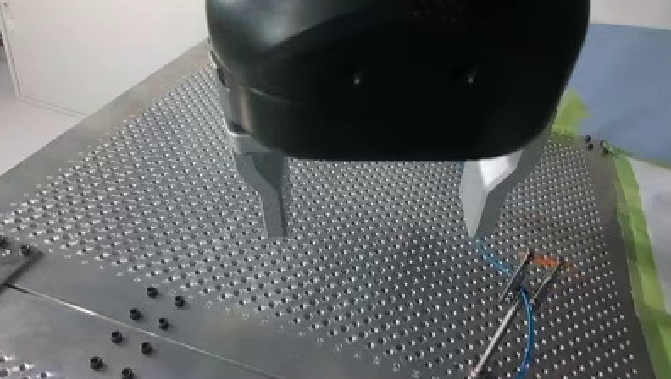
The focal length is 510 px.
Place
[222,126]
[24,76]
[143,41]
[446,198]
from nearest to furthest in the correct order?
[446,198] < [222,126] < [143,41] < [24,76]

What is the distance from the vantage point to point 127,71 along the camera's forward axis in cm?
189.7

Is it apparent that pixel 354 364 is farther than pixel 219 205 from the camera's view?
No

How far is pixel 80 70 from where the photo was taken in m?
1.952

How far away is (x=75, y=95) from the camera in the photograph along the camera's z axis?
2027mm

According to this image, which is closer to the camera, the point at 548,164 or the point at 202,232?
the point at 202,232

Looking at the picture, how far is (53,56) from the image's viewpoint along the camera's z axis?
1.955m

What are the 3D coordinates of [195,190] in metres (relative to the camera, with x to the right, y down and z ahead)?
(-0.181, 0.001, 0.671)

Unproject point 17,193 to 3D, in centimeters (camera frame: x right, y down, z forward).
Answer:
(-37.2, 0.5, 60.8)

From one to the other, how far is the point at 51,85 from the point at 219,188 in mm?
1700

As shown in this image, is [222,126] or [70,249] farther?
[222,126]

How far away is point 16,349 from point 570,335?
0.559 meters

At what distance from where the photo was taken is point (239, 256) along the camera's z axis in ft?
1.932

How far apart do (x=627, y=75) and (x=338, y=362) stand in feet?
2.968

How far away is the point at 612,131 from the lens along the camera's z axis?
1.112 metres

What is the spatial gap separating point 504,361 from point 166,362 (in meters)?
0.335

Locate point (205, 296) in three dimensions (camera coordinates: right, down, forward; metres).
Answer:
(-0.134, 0.112, 0.532)

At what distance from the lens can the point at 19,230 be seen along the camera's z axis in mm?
560

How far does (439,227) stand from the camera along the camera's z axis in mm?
696

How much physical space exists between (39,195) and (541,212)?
2.215ft

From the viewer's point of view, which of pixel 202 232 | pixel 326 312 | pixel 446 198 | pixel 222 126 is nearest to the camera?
pixel 326 312

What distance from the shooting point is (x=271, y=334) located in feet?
1.673

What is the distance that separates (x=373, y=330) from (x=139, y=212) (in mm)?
311
